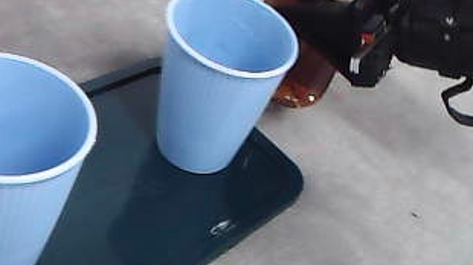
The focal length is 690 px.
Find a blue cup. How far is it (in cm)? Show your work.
Location: (229, 52)
Edge pixels: (162, 76), (274, 86)
Span in the image = sqrt((274 - 162)^2 + (86 - 76)^2) = 112 px
Real span ≈ 7.2 cm
Depth = focal length * real span / span in the image = 690 * 7.2 / 112 = 44.4 cm
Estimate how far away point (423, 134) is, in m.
0.632
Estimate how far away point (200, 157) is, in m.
0.476
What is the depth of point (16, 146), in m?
0.376
